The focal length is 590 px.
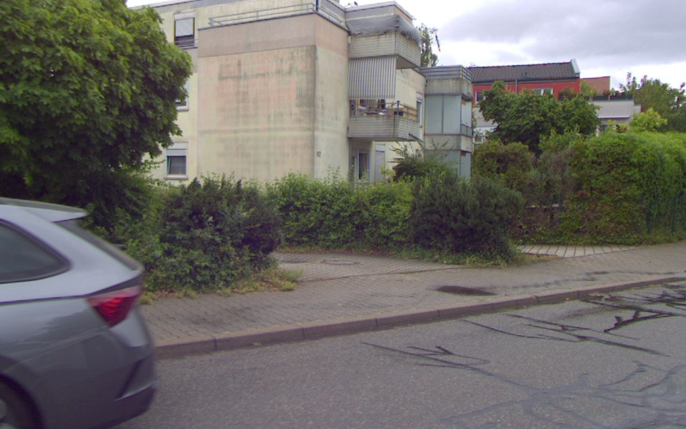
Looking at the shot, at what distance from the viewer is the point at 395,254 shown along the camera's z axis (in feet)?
41.7

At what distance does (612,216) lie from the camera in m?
16.7

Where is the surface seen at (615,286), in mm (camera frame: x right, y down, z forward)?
(4366, 1111, 10331)

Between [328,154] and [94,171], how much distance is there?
43.5 feet

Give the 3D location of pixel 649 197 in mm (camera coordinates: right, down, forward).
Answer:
(8556, -504, 17945)

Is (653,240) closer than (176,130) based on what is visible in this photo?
No

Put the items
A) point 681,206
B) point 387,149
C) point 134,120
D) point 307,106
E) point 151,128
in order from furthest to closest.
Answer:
point 387,149
point 681,206
point 307,106
point 151,128
point 134,120

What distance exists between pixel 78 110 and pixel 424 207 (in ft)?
24.8

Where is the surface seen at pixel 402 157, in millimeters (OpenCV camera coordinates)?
(2395, -2289, 24900)

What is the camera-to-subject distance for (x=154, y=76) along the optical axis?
780 centimetres

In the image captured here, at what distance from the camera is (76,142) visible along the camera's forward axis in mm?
6977

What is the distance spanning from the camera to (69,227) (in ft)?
9.60

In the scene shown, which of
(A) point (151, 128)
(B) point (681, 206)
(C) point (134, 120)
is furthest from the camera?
(B) point (681, 206)

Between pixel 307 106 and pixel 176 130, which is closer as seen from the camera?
pixel 176 130

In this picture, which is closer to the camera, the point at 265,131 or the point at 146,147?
the point at 146,147

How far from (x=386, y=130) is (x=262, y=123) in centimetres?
444

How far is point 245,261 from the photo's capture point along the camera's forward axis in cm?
867

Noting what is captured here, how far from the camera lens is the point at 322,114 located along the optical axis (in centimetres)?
1998

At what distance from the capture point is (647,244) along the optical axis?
16.3 m

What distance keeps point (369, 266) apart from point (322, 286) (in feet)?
6.78

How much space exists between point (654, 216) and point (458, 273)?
10981mm

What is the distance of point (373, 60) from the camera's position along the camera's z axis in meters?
21.3

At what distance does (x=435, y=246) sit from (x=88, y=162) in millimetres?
7510
